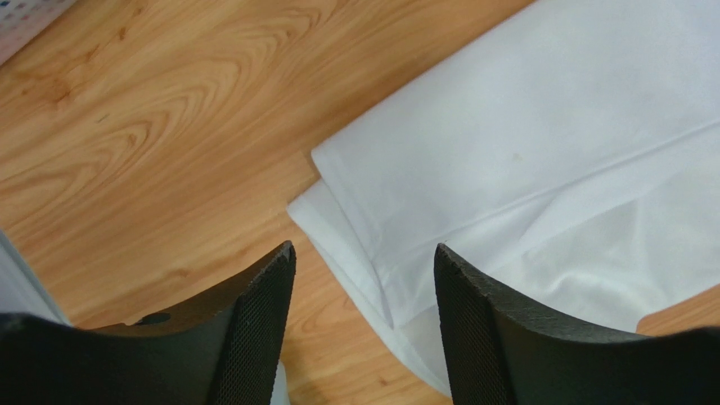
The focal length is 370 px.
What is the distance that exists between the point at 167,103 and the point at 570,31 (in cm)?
30.7

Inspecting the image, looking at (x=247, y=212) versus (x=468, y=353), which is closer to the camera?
(x=468, y=353)

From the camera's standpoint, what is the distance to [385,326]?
31.1 centimetres

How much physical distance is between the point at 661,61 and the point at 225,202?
13.71 inches

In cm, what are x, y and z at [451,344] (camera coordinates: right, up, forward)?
(2.7, -4.3, 11.4)

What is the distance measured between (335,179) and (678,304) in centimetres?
30.4

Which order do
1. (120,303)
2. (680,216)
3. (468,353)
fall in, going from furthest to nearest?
(120,303), (680,216), (468,353)

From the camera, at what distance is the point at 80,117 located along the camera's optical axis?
0.28 metres

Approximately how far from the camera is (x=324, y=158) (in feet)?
0.93

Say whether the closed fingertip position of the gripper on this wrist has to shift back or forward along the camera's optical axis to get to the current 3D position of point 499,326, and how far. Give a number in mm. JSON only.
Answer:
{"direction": "back", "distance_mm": 74}

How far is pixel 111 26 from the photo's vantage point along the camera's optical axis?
10.61 inches

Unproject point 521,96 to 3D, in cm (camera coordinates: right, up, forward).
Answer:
(11.8, 8.3, 27.3)

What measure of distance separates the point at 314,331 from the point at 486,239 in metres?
0.16

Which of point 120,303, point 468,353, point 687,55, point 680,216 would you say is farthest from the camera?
point 120,303

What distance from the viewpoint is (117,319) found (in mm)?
313

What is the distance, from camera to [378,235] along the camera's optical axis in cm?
29.6

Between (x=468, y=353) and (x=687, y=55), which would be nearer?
(x=468, y=353)

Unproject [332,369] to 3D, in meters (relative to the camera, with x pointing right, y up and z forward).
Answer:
(-0.029, -0.143, 0.319)

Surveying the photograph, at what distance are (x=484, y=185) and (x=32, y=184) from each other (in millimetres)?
363

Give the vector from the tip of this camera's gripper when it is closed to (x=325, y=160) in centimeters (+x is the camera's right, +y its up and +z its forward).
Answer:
(-3.0, 5.5, 13.6)

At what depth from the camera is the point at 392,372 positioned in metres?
0.32

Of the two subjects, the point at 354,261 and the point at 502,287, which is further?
the point at 354,261

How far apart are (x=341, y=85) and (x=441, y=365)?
0.25 metres

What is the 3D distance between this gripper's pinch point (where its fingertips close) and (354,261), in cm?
15.3

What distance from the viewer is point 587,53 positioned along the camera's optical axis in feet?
0.88

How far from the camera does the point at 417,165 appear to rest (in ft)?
0.93

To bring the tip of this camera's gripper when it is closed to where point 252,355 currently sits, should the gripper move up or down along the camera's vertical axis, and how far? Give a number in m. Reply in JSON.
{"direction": "down", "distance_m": 0.019}
